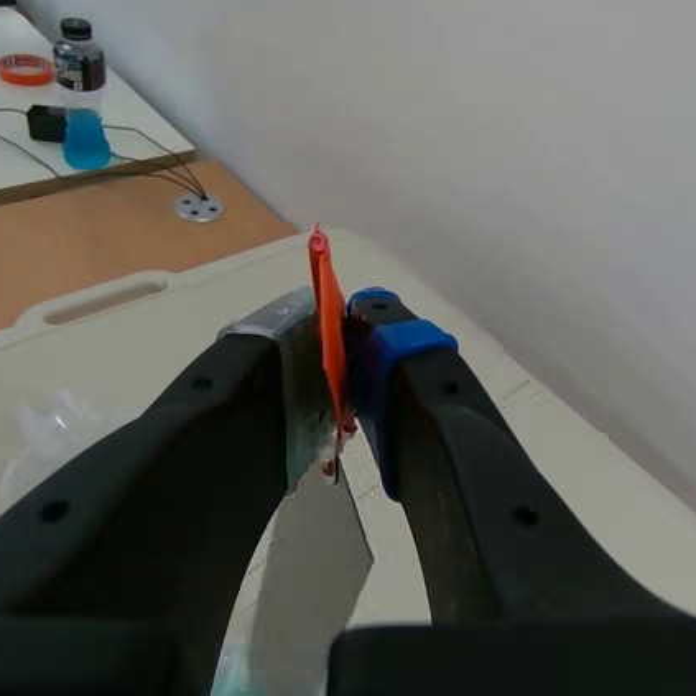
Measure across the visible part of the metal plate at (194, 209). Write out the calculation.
Physical span ≈ 7.3 cm
Edges: (175, 208), (222, 208)
Span in pixels = 222 - 175 = 47 px
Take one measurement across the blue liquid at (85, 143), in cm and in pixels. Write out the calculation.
Physical span ≈ 9.0 cm
Edges: (81, 109), (88, 168)
Span in pixels = √((88 - 81)² + (168 - 109)²) = 59 px
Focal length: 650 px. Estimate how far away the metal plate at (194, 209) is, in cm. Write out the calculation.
Depth = focal length · physical span / span in pixels = 650 · 7.3 / 47 = 101.0 cm
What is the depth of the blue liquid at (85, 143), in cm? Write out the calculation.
Depth = focal length · physical span / span in pixels = 650 · 9.0 / 59 = 99.2 cm
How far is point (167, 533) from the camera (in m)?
0.074
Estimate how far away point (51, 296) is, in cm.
81.5
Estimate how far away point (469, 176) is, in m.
0.755
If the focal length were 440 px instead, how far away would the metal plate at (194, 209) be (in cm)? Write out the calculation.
Depth = focal length · physical span / span in pixels = 440 · 7.3 / 47 = 68.3 cm
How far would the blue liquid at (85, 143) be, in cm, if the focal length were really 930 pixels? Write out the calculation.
Depth = focal length · physical span / span in pixels = 930 · 9.0 / 59 = 141.9 cm
